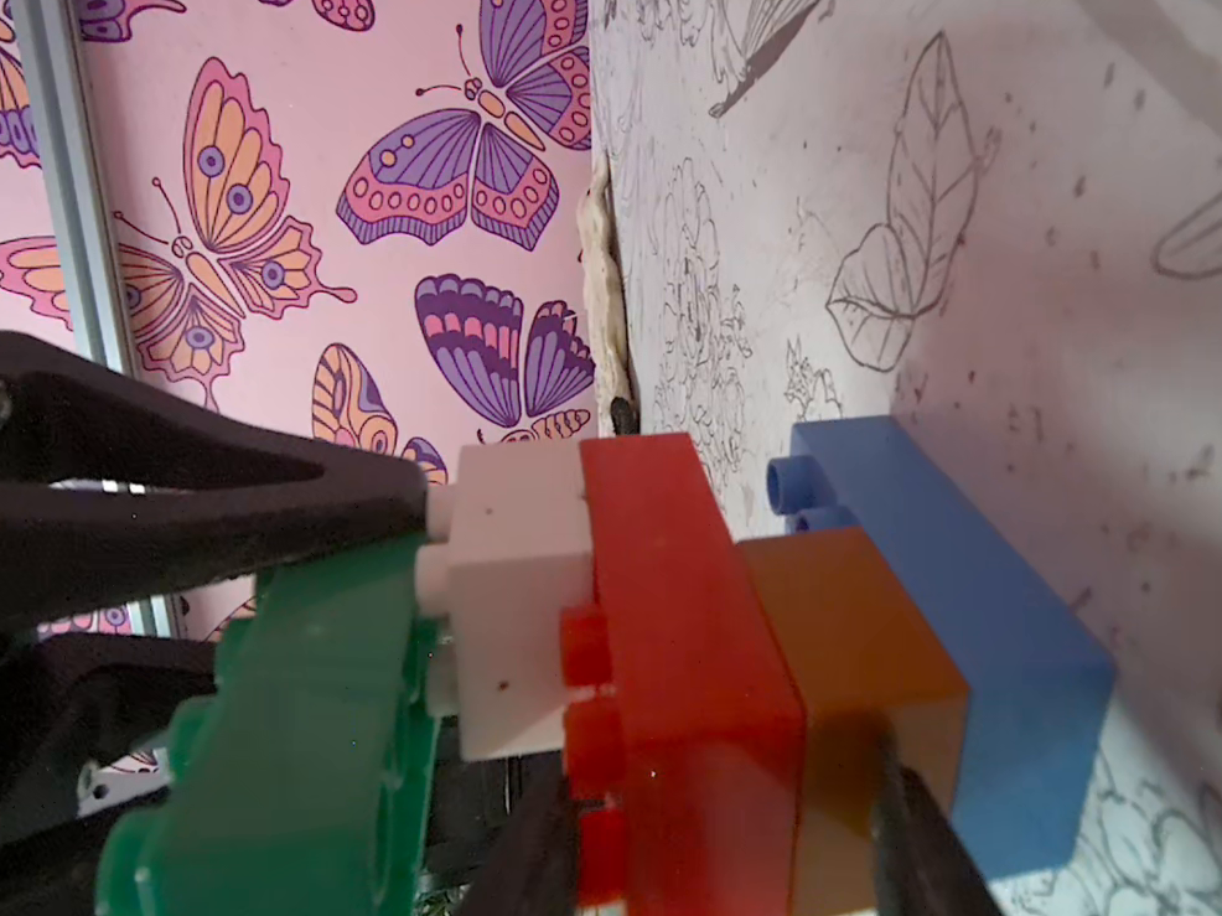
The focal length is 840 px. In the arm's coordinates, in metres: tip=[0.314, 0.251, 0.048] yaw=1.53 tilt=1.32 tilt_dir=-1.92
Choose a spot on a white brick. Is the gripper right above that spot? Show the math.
White brick: at (516, 600)
Spot straight below the gripper: (730, 824)
Error right in the picture ≈ -0.027 m
Error up in the picture ≈ 0.016 m
Picture right, in the arm's axes = (cos(yaw), sin(yaw)) = (cos(1.53), sin(1.53)) = (0.041, 0.999)
Picture up, in the arm's axes = (-sin(yaw), cos(yaw)) = (-0.999, 0.041)
Move = error right · picture right + error up · picture up = -0.027 · (0.041, 0.999) + 0.016 · (-0.999, 0.041) = (-0.017, -0.026) m
New position = tip + move = (0.314, 0.251) + (-0.017, -0.026) = (0.297, 0.225) m
Distance to move = √((-0.017)² + (-0.026)²) = 0.031 m
Lined up (within 0.02 m)? 0.031 ≥ 0.02, so no
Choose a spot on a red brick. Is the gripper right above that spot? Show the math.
Red brick: at (689, 650)
Spot straight below the gripper: (730, 824)
Error right in the picture ≈ -0.007 m
Error up in the picture ≈ 0.017 m
Picture right, in the arm's axes = (cos(yaw), sin(yaw)) = (cos(1.53), sin(1.53)) = (0.041, 0.999)
Picture up, in the arm's axes = (-sin(yaw), cos(yaw)) = (-0.999, 0.041)
Move = error right · picture right + error up · picture up = -0.007 · (0.041, 0.999) + 0.017 · (-0.999, 0.041) = (-0.017, -0.006) m
New position = tip + move = (0.314, 0.251) + (-0.017, -0.006) = (0.297, 0.245) m
Distance to move = √((-0.017)² + (-0.006)²) = 0.018 m
Lined up (within 0.02 m)? 0.018 < 0.02, so yes
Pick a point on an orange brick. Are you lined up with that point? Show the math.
Orange brick: at (854, 637)
Spot straight below the gripper: (730, 824)
Error right in the picture ≈ -0.005 m (as if seen from straight overhead; perspective puts the point's pixel right of the landing spot)
Error up in the picture ≈ 0.017 m
Picture right, in the arm's axes = (cos(yaw), sin(yaw)) = (cos(1.53), sin(1.53)) = (0.041, 0.999)
Picture up, in the arm's axes = (-sin(yaw), cos(yaw)) = (-0.999, 0.041)
Move = error right · picture right + error up · picture up = -0.005 · (0.041, 0.999) + 0.017 · (-0.999, 0.041) = (-0.017, -0.004) m
New position = tip + move = (0.314, 0.251) + (-0.017, -0.004) = (0.297, 0.247) m
Distance to move = √((-0.017)² + (-0.004)²) = 0.017 m
Lined up (within 0.02 m)? 0.017 < 0.02, so yes
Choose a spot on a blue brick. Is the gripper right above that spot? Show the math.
Blue brick: at (957, 584)
Spot straight below the gripper: (730, 824)
Error right in the picture ≈ -0.011 m (as if seen from straight overhead; perspective puts the point's pixel right of the landing spot)
Error up in the picture ≈ 0.019 m
Picture right, in the arm's axes = (cos(yaw), sin(yaw)) = (cos(1.53), sin(1.53)) = (0.041, 0.999)
Picture up, in the arm's axes = (-sin(yaw), cos(yaw)) = (-0.999, 0.041)
Move = error right · picture right + error up · picture up = -0.011 · (0.041, 0.999) + 0.019 · (-0.999, 0.041) = (-0.019, -0.010) m
New position = tip + move = (0.314, 0.251) + (-0.019, -0.010) = (0.295, 0.241) m
Distance to move = √((-0.019)² + (-0.010)²) = 0.021 m
Lined up (within 0.02 m)? 0.021 ≥ 0.02, so no
